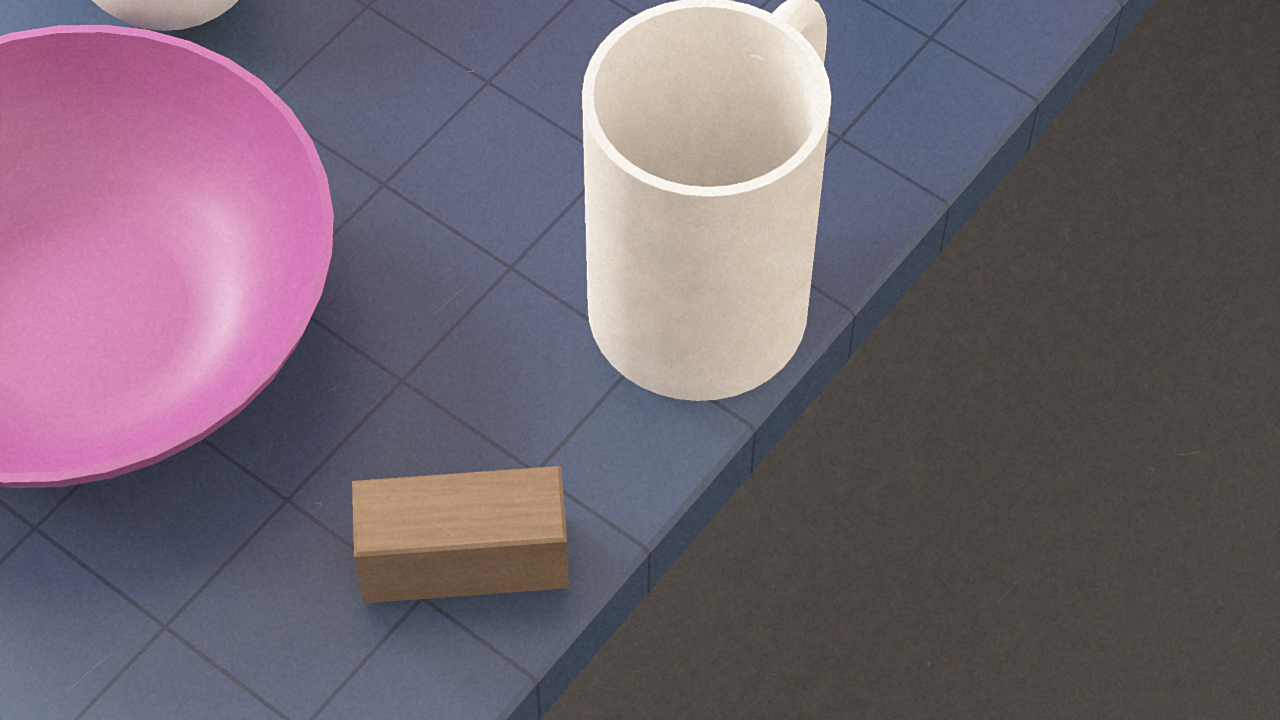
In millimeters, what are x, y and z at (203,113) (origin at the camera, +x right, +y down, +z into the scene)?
(-140, -79, 804)

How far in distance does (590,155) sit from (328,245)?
9.6 cm

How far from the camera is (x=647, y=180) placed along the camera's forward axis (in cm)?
68.8

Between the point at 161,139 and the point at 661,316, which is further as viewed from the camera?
the point at 161,139

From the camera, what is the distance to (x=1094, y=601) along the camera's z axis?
4.692ft

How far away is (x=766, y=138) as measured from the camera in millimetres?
763

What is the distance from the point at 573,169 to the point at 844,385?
2.295ft

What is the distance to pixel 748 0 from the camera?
2.831ft

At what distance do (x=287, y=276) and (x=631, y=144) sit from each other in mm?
115

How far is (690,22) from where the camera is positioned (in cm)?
72.6

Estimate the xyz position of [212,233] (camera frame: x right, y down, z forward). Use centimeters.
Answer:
(-13.7, -4.0, 80.3)

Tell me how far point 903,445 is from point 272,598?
30.99 inches

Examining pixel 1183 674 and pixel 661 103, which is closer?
pixel 661 103

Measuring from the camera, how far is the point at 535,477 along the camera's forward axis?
72.8 cm

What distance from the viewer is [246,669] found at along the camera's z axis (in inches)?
28.75

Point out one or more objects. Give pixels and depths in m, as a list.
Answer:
- mug (696,251): 0.709 m

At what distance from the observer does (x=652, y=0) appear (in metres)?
0.86

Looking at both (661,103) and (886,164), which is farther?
(886,164)
